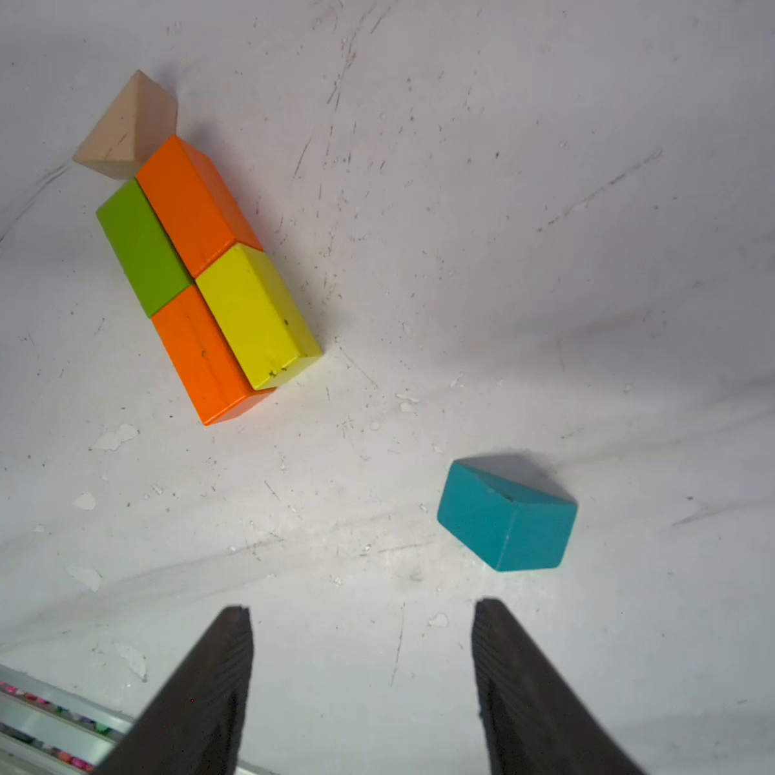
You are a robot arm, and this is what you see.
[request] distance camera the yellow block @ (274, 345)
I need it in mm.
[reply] 202 mm
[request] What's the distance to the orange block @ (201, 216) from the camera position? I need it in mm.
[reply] 209 mm
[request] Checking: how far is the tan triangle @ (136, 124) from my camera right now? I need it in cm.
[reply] 21.7 cm
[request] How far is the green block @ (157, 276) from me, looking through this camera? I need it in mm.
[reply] 218 mm
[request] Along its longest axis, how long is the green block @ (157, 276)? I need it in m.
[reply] 0.060 m
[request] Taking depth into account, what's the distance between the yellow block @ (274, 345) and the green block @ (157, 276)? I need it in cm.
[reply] 7.2 cm
